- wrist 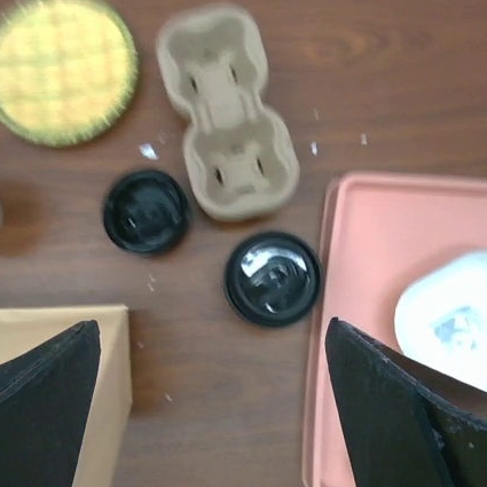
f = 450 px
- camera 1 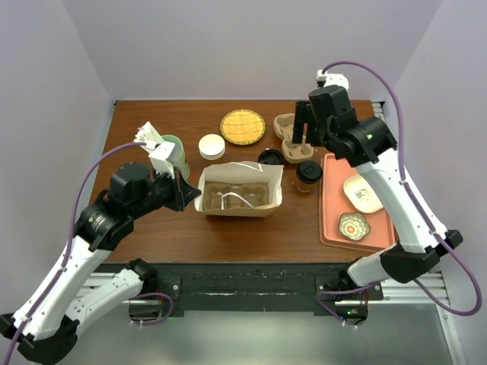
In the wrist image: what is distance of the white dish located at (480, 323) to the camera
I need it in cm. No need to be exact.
About 45 centimetres from the camera.

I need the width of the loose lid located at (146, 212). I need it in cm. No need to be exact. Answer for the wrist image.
I'd say 9 centimetres.

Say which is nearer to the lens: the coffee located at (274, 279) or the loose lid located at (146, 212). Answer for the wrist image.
The coffee, it seems.

